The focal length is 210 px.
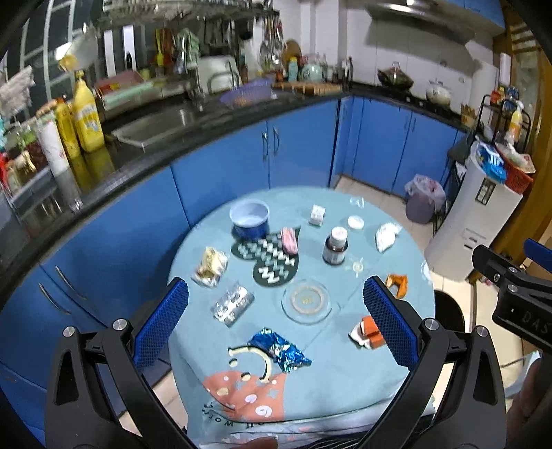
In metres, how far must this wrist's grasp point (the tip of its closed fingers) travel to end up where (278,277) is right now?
0.27

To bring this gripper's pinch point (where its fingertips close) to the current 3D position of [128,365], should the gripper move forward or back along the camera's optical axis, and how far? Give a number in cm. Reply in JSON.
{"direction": "back", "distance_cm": 8.7}

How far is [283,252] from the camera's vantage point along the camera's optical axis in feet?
1.44

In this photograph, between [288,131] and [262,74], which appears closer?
[288,131]

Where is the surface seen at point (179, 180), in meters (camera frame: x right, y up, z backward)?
(-0.232, 0.101, -0.473)

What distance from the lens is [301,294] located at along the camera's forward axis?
14.30 inches

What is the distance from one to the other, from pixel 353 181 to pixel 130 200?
5.790 feet

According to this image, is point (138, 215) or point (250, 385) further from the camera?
point (138, 215)

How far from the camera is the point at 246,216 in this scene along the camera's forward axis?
0.50 meters

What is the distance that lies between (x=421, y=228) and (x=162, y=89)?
1.86 meters

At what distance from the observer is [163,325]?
7.8cm

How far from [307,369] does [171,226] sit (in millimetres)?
446

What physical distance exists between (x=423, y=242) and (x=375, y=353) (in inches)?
51.69

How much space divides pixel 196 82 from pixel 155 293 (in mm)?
886

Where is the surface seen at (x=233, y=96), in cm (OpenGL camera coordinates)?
(-17.3, 51.3, -75.1)

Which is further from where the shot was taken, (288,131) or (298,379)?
(288,131)

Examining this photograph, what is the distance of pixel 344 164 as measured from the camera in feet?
5.73

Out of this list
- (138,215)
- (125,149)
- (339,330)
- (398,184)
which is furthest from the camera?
(398,184)

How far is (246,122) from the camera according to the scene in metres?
0.58

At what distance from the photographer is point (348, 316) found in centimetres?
32.4

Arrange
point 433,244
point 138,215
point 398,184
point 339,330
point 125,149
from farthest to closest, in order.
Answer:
1. point 398,184
2. point 433,244
3. point 125,149
4. point 138,215
5. point 339,330

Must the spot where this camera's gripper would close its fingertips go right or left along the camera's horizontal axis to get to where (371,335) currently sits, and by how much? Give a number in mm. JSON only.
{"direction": "right", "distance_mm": 151}

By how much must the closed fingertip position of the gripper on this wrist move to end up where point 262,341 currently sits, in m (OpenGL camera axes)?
(-0.019, -0.140, -0.148)

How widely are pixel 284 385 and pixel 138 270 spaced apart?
0.42 metres

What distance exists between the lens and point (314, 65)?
131.7 cm

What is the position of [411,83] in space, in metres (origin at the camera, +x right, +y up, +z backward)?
(1.090, 1.114, -1.182)

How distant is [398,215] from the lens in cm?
145.3
